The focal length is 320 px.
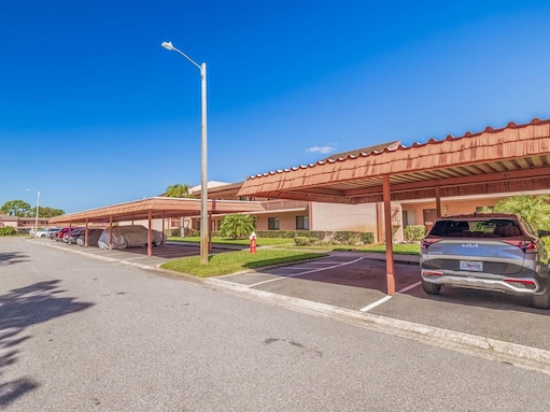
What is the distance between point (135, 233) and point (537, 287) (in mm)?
24446

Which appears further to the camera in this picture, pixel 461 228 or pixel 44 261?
pixel 44 261

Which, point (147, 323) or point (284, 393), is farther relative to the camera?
point (147, 323)

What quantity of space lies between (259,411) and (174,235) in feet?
145

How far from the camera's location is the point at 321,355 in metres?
4.32

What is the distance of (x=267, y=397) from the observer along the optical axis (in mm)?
3204

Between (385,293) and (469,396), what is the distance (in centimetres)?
460

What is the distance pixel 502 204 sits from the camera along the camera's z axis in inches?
653

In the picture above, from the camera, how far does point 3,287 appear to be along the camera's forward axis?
882 cm

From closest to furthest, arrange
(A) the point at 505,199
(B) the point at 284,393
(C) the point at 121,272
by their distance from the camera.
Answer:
(B) the point at 284,393
(C) the point at 121,272
(A) the point at 505,199

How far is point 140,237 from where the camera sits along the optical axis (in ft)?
81.8

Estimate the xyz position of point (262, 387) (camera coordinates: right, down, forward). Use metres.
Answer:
(-0.15, 1.93, 3.39)

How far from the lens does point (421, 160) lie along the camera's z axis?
19.7ft

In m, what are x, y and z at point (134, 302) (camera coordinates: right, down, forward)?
(-3.24, 2.23, 7.14)

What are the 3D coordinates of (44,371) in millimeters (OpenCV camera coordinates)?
(-2750, 1979, 3636)

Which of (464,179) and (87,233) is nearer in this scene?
(464,179)

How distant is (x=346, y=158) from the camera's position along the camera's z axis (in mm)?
7256

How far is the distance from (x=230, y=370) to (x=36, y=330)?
3721mm

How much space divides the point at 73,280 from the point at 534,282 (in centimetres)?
1197

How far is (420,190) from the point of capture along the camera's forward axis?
39.2 ft

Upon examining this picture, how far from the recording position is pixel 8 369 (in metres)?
3.66

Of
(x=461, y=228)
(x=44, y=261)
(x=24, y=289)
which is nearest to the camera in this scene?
(x=461, y=228)

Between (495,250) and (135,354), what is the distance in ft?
20.1
